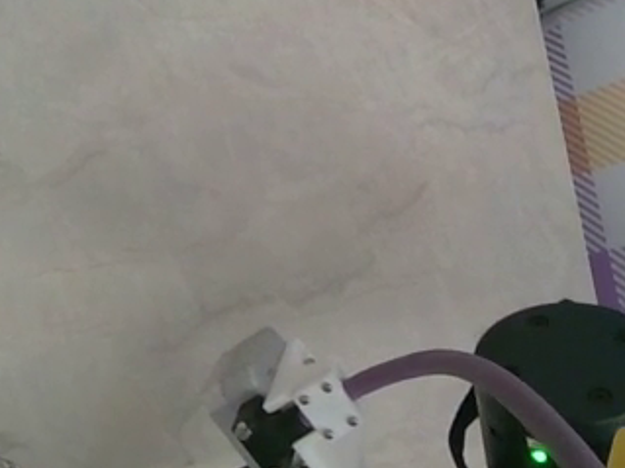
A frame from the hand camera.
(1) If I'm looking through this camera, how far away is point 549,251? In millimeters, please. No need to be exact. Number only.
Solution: 718
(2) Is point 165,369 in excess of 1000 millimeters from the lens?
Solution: no
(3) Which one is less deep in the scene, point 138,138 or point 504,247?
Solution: point 138,138
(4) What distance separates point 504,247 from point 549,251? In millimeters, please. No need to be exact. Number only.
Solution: 74
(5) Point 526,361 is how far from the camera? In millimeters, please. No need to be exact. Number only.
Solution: 244
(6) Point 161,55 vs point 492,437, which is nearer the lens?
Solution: point 492,437
